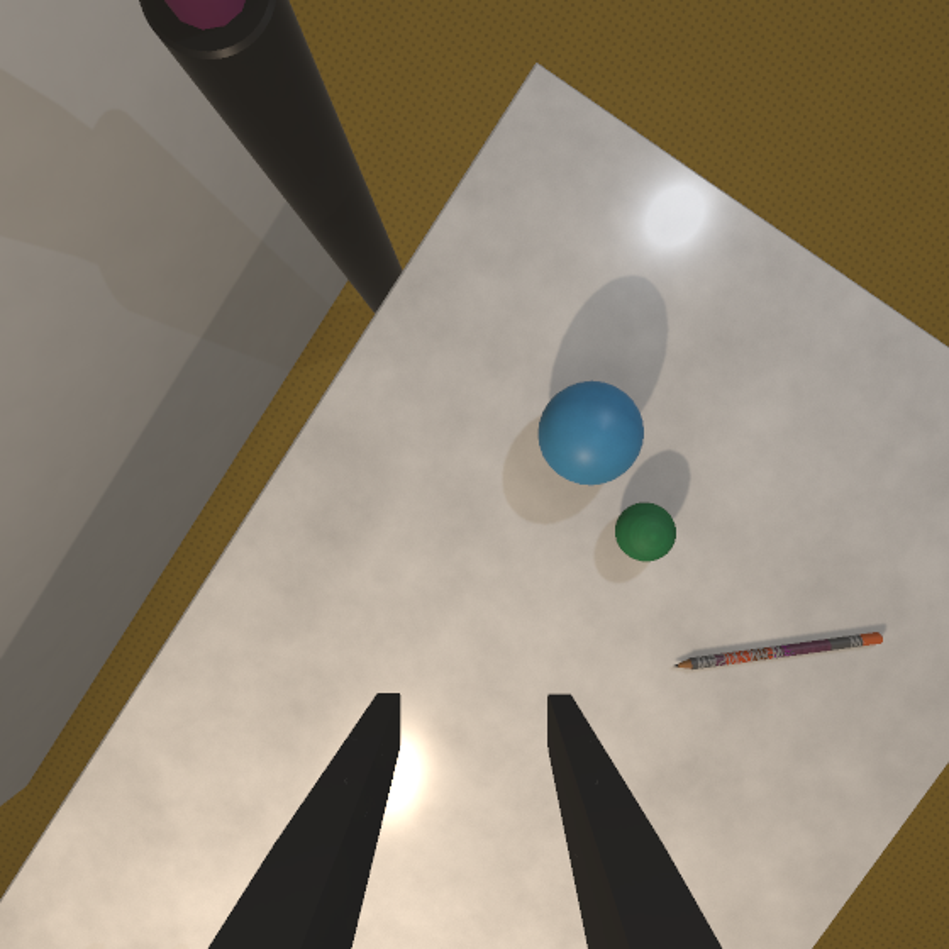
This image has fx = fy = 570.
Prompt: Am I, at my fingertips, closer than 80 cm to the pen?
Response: Yes.

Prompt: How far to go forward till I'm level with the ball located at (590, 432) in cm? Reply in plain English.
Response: Close to 20.5 cm.

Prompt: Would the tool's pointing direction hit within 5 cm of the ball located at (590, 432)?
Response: No.

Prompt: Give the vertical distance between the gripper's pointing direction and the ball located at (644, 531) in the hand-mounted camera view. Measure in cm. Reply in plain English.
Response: It's 1.0 cm up.

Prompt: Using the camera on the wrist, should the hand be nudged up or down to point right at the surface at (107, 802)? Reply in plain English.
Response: Move the hand down.

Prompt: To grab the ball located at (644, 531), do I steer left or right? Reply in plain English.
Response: Right.

